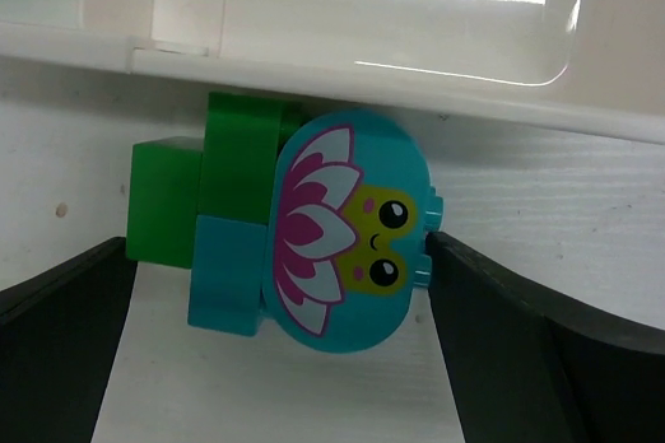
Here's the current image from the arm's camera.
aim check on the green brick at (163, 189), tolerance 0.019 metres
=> No.
